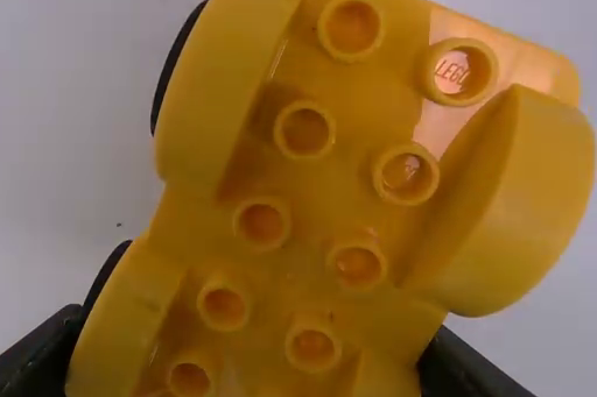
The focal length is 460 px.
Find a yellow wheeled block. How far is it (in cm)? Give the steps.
Pixel: (306, 198)
Edges: (157, 171), (501, 309)
Apparent size = sqrt((501 - 157)^2 + (309 - 171)^2) = 371 px
Physical size: about 5.4 cm
Distance = focal length * physical size / apparent size = 460 * 5.4 / 371 = 6.7 cm
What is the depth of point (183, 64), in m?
0.06
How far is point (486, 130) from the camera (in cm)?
6.4
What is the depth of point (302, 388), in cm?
7.8
